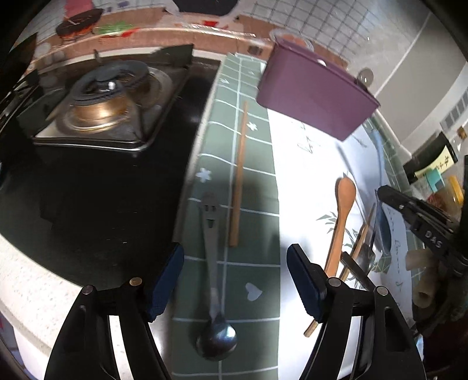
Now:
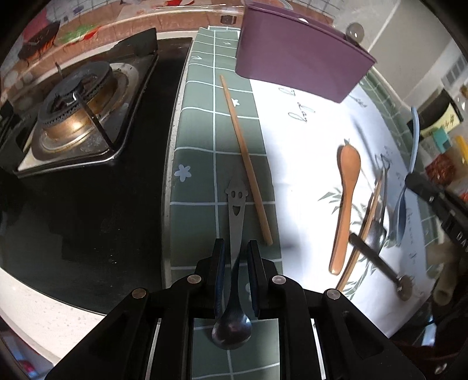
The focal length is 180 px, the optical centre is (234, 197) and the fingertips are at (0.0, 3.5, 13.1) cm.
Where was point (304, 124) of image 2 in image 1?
[310, 155]
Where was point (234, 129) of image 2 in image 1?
[250, 149]
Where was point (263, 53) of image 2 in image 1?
[284, 88]
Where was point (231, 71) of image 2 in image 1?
[252, 99]
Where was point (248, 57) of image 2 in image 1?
[269, 89]
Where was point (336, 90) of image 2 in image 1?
[341, 129]
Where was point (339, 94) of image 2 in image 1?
[343, 133]
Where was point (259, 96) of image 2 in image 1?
[274, 125]
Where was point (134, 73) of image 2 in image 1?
[167, 80]
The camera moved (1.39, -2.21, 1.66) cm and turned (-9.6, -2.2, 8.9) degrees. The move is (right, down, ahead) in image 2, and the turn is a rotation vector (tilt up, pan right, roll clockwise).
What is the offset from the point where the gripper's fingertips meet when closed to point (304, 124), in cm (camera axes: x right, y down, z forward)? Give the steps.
Same point in image 1: (310, 155)
Lens distortion: too large to triangulate
Depth ≈ 19.1 cm
Right of the camera ≈ 8.3 cm
Down from the camera ≈ -8.8 cm
Offset = (right, down, depth) − fingertips = (8.3, -8.8, 19.1) − (0.0, 3.5, 13.1) = (8.3, -12.3, 6.0) cm
Between the fingers? no
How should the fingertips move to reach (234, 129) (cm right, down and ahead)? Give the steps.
Same point in image 1: (250, 149)
Lens distortion: too large to triangulate
Depth ≈ 16.6 cm
Right of the camera ≈ 0.0 cm
Down from the camera ≈ -6.6 cm
Offset = (right, down, depth) − fingertips = (0.0, -6.6, 16.6) − (0.0, 3.5, 13.1) = (0.0, -10.1, 3.5) cm
Between the fingers? no
